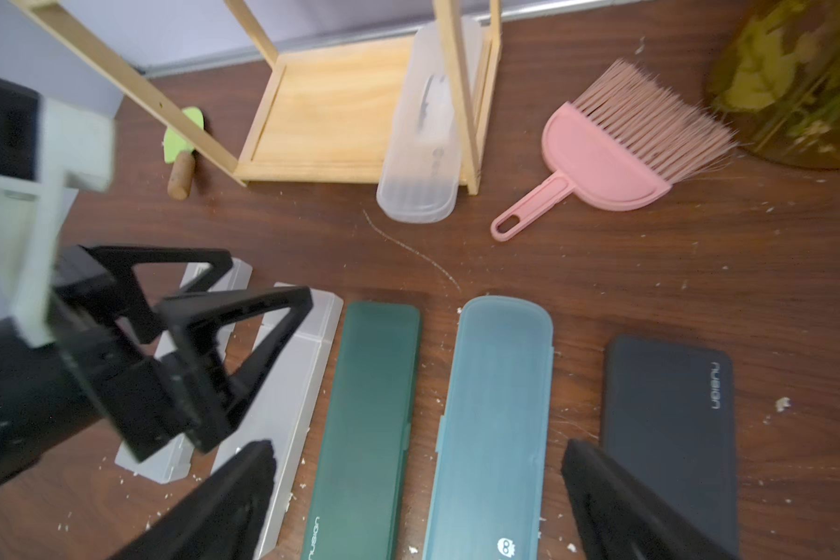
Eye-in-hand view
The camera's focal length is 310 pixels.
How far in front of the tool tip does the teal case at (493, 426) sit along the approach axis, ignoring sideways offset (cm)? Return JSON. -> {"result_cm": 10.6}
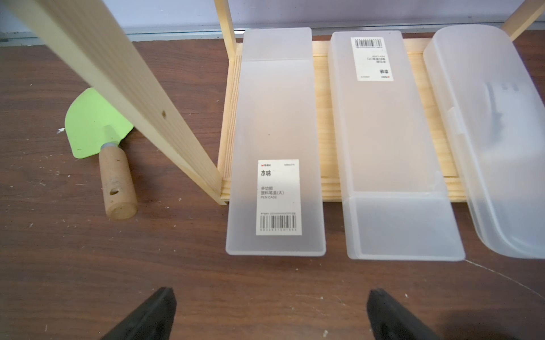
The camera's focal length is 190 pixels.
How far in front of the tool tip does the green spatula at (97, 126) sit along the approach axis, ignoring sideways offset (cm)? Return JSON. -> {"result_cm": 16.7}
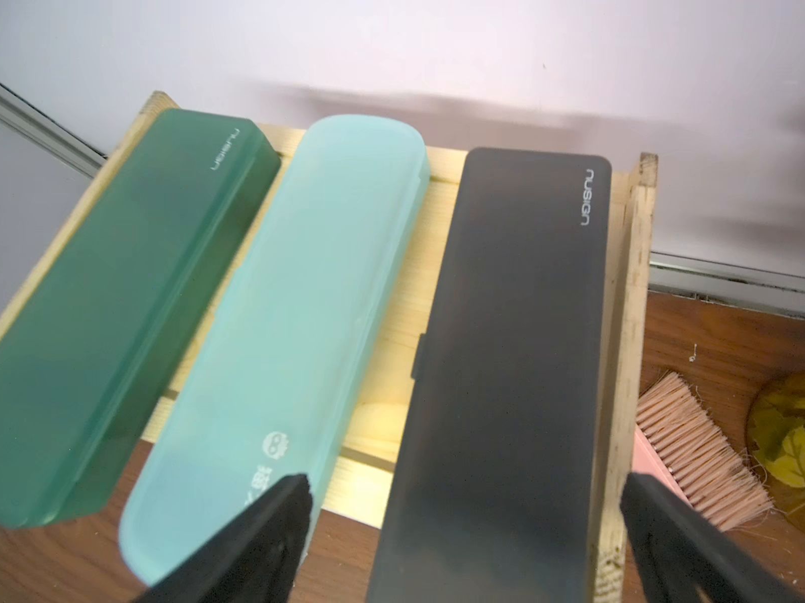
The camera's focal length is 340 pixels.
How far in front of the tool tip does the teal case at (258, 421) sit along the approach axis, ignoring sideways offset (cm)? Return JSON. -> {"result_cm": 4.2}
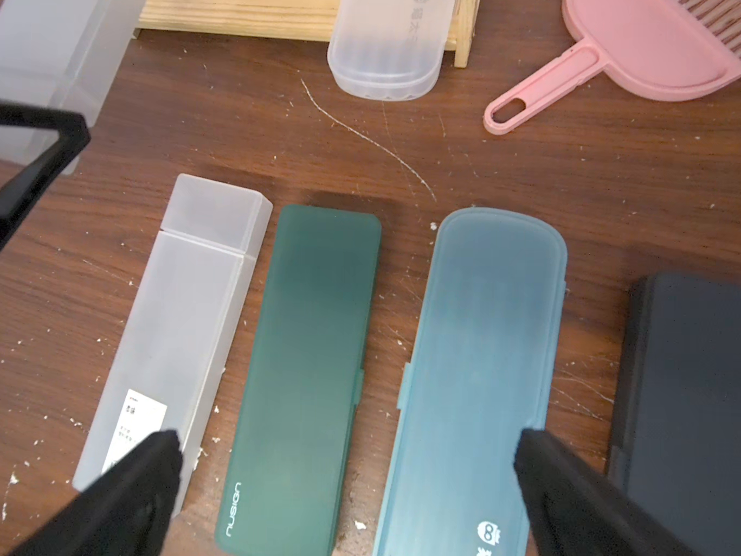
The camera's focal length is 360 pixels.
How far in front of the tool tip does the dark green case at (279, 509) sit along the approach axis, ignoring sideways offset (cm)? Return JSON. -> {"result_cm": 6.3}
